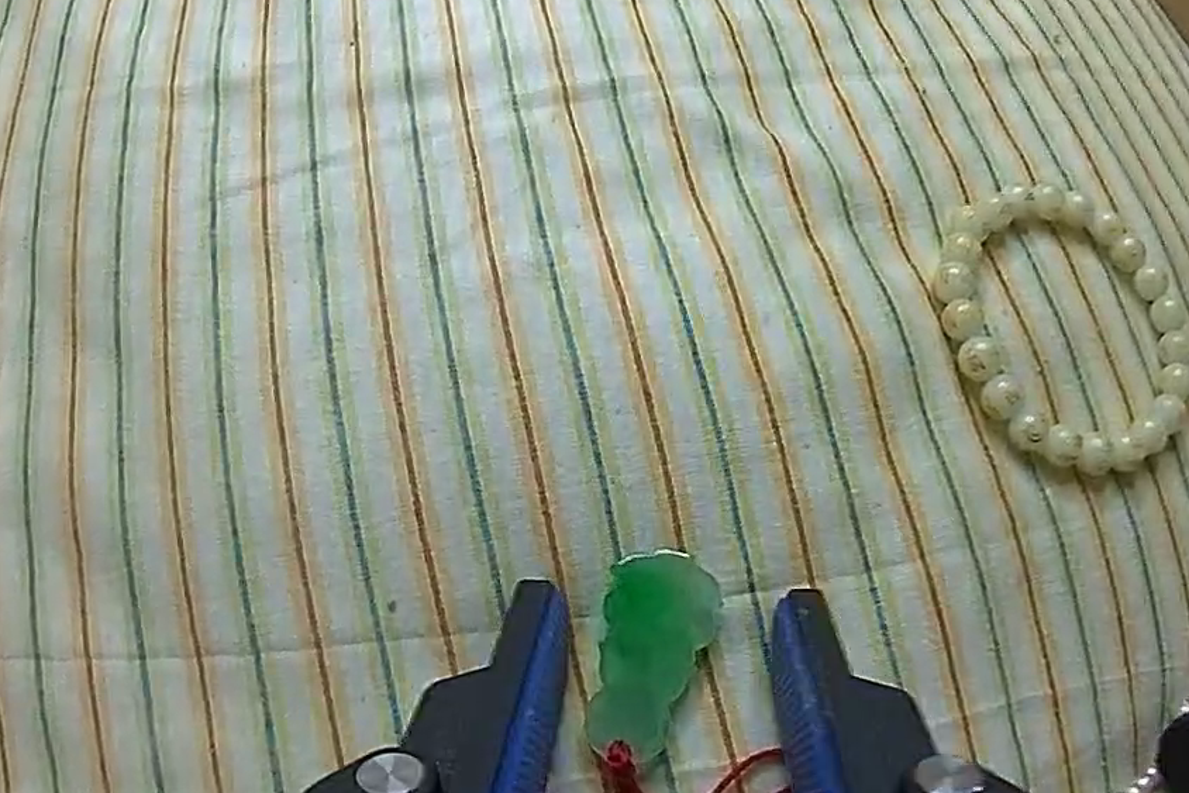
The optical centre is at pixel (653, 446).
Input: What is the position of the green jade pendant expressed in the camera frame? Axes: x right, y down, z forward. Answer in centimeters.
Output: 0.0, 3.1, 12.1
